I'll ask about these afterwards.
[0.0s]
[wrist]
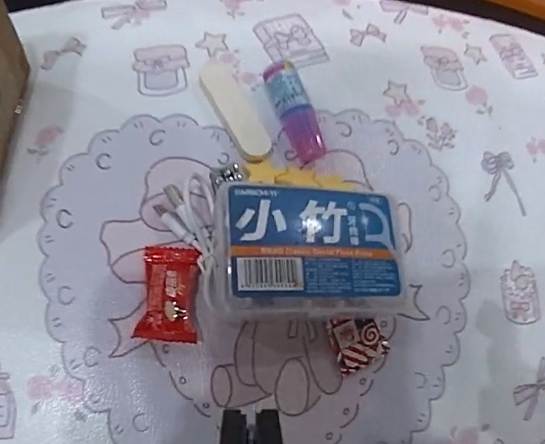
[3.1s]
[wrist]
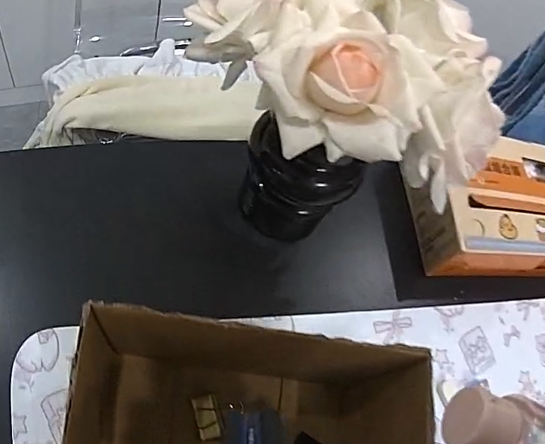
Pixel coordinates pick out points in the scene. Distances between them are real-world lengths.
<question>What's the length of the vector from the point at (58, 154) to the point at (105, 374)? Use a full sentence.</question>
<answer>The point at (105, 374) lies at a distance from the point at (58, 154) of about 22.1 cm.</answer>
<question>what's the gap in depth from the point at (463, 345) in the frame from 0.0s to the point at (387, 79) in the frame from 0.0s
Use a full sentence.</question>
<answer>Relative to the point at (463, 345) in the frame from 0.0s, the point at (387, 79) in the frame from 0.0s is further back by 4.5 cm.</answer>
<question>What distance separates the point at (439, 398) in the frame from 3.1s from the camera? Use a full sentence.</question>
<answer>The point at (439, 398) in the frame from 3.1s sits 37.9 cm from the camera.</answer>
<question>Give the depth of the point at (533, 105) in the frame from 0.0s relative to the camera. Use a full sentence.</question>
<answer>The picture puts the point at (533, 105) in the frame from 0.0s at a depth of 30.4 cm.</answer>
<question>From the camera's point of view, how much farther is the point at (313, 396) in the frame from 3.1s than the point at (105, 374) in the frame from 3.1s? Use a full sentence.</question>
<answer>Behind the point at (105, 374) in the frame from 3.1s, at a greater camera distance, sits the point at (313, 396) in the frame from 3.1s, by 5.4 cm.</answer>
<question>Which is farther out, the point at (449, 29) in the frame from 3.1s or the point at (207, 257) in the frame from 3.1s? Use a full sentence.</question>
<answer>Of the point at (449, 29) in the frame from 3.1s and the point at (207, 257) in the frame from 3.1s, the one with the larger depth is the point at (207, 257) in the frame from 3.1s.</answer>
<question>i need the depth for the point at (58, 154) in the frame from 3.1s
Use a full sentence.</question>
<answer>The point at (58, 154) in the frame from 3.1s is at a depth of 40.0 cm.</answer>
